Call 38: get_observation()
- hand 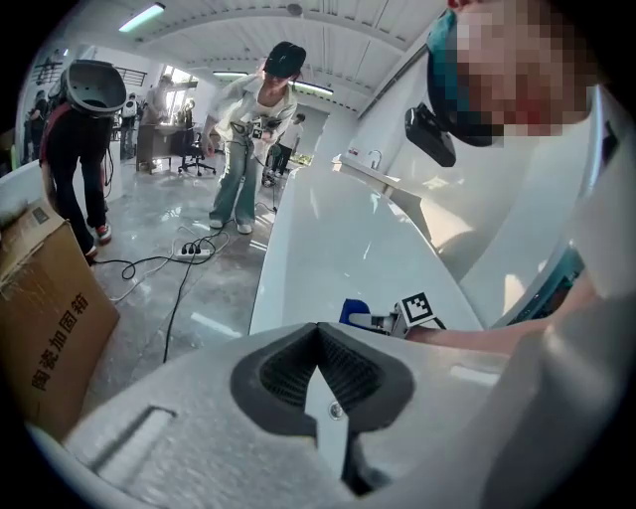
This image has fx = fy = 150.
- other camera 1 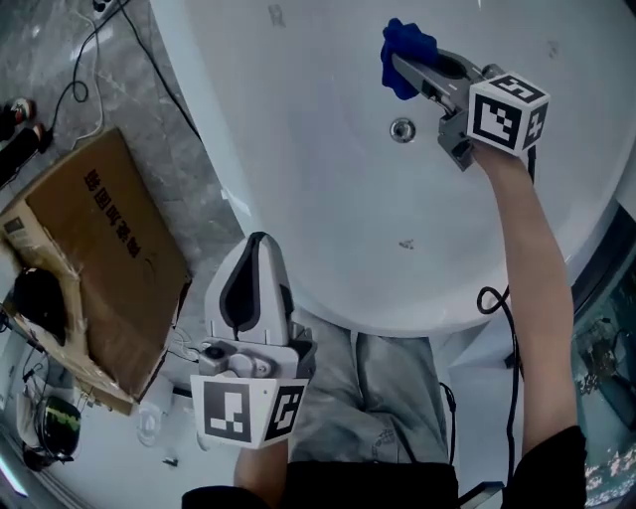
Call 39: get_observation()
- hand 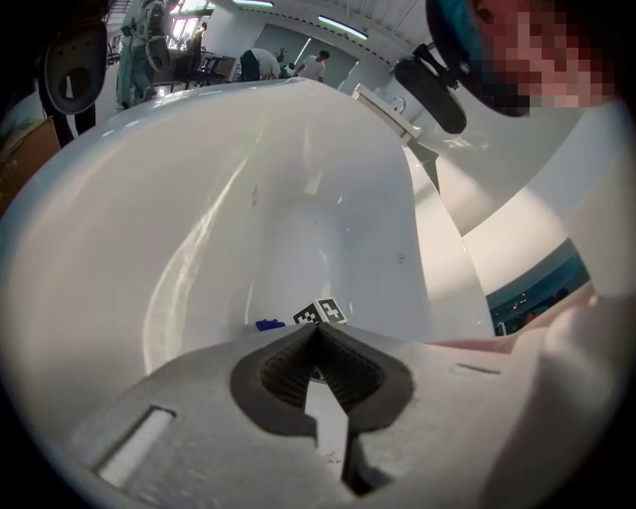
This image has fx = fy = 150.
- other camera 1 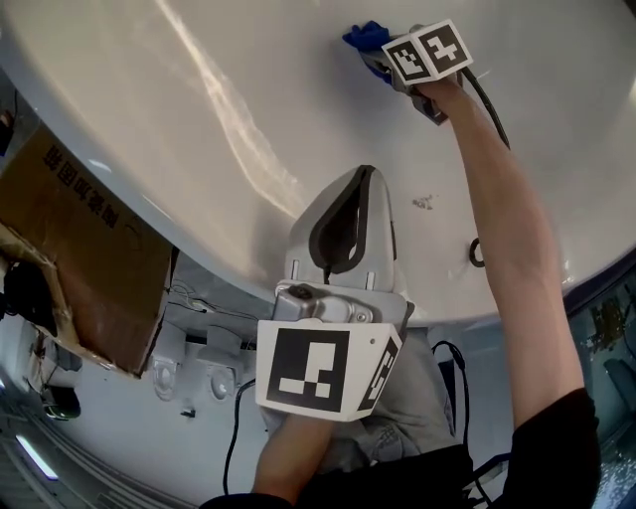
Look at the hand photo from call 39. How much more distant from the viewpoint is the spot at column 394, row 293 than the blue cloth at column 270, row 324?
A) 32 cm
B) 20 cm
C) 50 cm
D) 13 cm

D) 13 cm

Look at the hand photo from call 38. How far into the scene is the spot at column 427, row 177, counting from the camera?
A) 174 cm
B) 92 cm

B) 92 cm

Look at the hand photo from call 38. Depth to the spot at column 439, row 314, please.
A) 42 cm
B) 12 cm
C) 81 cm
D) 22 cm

A) 42 cm

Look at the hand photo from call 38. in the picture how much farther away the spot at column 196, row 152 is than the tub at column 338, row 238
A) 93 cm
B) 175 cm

A) 93 cm

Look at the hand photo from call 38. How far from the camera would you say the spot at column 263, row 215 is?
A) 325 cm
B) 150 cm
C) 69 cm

B) 150 cm

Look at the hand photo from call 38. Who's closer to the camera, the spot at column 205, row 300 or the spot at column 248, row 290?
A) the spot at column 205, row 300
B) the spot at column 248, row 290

A) the spot at column 205, row 300

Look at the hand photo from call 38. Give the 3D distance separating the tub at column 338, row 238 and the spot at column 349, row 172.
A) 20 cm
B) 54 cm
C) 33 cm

B) 54 cm

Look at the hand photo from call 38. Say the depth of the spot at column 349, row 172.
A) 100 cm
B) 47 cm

A) 100 cm

